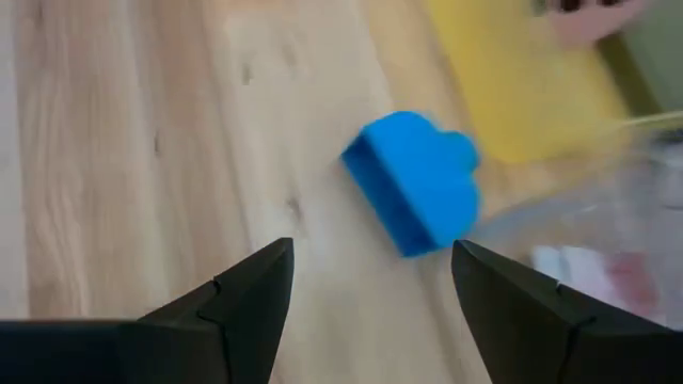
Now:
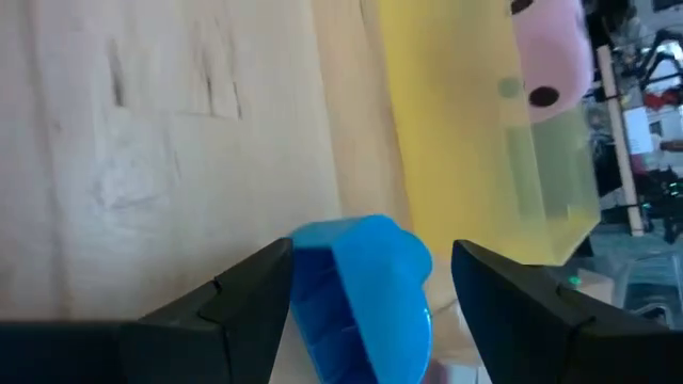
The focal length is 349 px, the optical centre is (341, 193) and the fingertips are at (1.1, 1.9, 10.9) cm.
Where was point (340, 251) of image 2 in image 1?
[380, 140]
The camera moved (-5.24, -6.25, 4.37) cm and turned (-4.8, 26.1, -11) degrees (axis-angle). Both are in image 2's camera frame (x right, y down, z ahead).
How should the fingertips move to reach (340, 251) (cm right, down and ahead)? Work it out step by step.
In image 1: (380, 140)
Lens distortion: small
With the camera's turn undone = (380, 140) rotated by (4.8, -26.1, 11) degrees = (230, 99)
Shift in y = 99 - 251 = -152 px
Pixels from centre = 99 - 193 = -94 px
Depth = (focal length · move down - pixels from centre · move ahead) / shift = (349 · (-6.25) - (-94) · 4.37) / (-152) = (-2181.25 - (-410.78)) / (-152) = -1770.47 / (-152) = 11.6 cm
Right of the camera = (x - centre x) · depth / focal length = (340 - 341) · 11.6 / 349 = 0.0 cm
Down from the camera = (y - centre y) · depth / focal length = (251 - 193) · 11.6 / 349 = 1.9 cm
Offset = (right, down, depth) - fingertips = (0.0, 1.9, 11.6) - (1.1, 1.9, 10.9) = (-1.1, 0.0, 0.7) cm
Between the fingers? maybe
